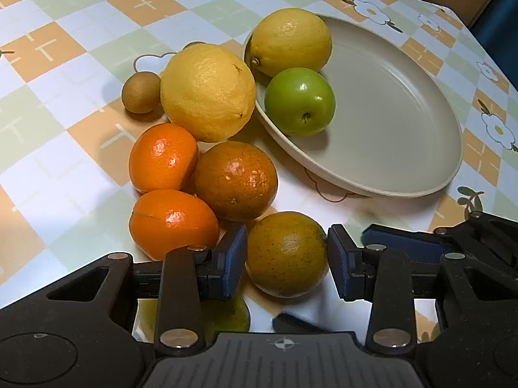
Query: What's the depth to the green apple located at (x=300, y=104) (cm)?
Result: 22.3 cm, roughly.
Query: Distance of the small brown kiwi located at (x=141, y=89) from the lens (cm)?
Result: 20.7 cm from the camera.
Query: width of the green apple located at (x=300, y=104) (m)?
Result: Close to 0.045 m.
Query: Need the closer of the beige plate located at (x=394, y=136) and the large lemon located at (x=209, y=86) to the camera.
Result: It's the large lemon.
